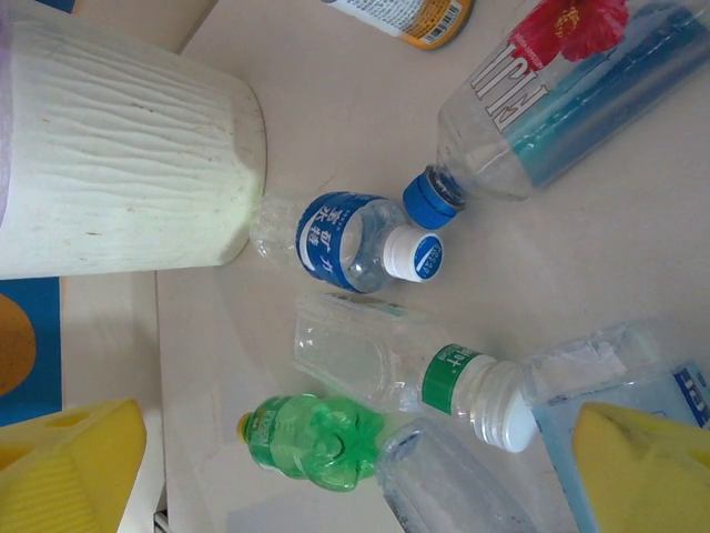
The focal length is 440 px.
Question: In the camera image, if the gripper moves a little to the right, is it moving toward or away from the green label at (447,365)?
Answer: toward

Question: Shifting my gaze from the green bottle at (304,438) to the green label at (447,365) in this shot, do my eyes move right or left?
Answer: right

